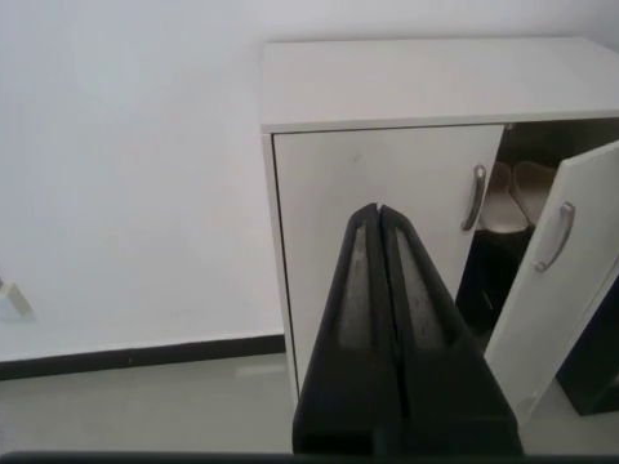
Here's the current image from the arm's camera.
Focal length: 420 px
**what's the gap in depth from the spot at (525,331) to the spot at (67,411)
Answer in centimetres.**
43.0 centimeters more distance.

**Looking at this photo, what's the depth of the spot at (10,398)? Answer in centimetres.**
Estimated at 102.8 centimeters.

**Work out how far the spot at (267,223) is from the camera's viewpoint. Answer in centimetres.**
About 82.4 centimeters.

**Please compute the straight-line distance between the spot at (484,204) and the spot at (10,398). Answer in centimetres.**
Straight line: 112.2 centimeters.

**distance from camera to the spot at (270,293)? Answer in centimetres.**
I'd say 93.9 centimeters.

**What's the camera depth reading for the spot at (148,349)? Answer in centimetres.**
Its depth is about 102.6 centimeters.

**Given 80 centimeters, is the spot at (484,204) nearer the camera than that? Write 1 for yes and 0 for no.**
1

